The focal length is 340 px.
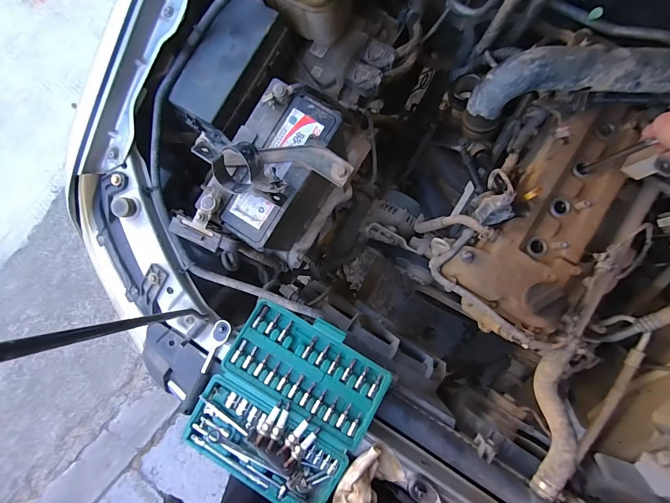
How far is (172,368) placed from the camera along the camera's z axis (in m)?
0.546

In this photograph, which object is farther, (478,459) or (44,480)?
(44,480)

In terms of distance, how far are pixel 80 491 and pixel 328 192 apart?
73.00 inches

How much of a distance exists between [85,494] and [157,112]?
1.847 meters

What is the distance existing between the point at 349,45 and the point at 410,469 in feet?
2.412

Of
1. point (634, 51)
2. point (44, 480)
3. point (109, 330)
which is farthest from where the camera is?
point (44, 480)

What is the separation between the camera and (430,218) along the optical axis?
2.330 feet

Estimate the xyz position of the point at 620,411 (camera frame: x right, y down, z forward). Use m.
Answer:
(0.642, 0.361, 0.774)

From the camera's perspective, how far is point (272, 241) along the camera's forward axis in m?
0.704

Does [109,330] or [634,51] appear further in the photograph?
[634,51]

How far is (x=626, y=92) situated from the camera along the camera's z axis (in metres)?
0.522

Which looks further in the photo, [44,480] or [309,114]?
[44,480]

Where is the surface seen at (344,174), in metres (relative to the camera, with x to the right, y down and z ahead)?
(0.013, -0.110, 0.482)

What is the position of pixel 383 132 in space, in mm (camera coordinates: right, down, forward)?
(140, -350, 998)

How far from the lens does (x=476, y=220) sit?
59.3 centimetres

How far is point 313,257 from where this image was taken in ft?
3.436

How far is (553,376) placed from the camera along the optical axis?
1.968 ft

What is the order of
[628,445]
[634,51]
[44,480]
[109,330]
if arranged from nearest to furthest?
[109,330] < [634,51] < [628,445] < [44,480]

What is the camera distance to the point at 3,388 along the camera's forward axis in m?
1.613

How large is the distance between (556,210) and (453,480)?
0.484 metres

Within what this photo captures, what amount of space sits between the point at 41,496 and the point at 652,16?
259.5 cm

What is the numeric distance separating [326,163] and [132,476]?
1.755 metres

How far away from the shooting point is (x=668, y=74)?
50.1cm
